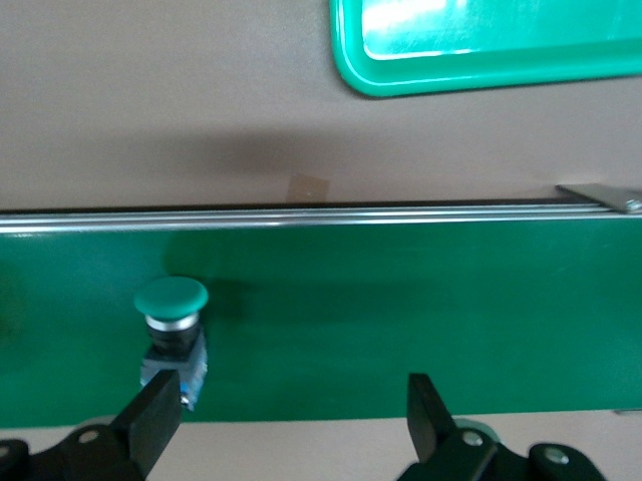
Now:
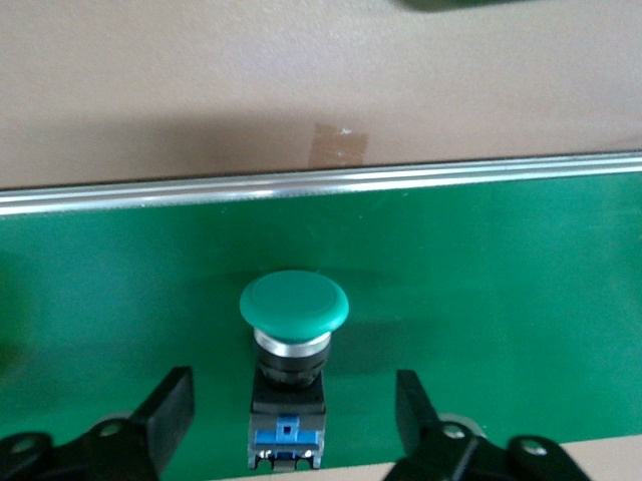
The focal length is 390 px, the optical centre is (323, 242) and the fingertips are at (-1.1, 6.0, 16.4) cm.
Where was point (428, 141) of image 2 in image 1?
[375, 187]
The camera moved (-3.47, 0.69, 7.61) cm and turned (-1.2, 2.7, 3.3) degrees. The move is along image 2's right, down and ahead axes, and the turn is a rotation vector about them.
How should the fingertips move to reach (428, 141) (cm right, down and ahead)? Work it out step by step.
Same point in image 1: (375, 187)
Lens distortion: small
Corrected for the turn = (375, 187) rotated by (1.2, -2.7, -3.3) degrees = (353, 177)
Shift in x = 353 − 428 = -75 px
Pixels from centre = 353 − 323 = 30 px
Depth = (focal length × move right − pixels from centre × move ahead) ÷ shift = (390 × (-3.47) − 30 × 7.61) ÷ (-75) = (-1353.3 − 228.3) ÷ (-75) = -1581.6 ÷ (-75) = 21.1 cm
Right of the camera = (x − centre x) × depth ÷ focal length = (428 − 323) × 21.1 ÷ 390 = 5.7 cm
Down from the camera = (y − centre y) × depth ÷ focal length = (141 − 242) × 21.1 ÷ 390 = -5.5 cm
Offset = (right, down, depth) − fingertips = (5.7, -5.5, 21.1) − (-1.1, 6.0, 16.4) = (6.8, -11.5, 4.7) cm
Between the fingers? no
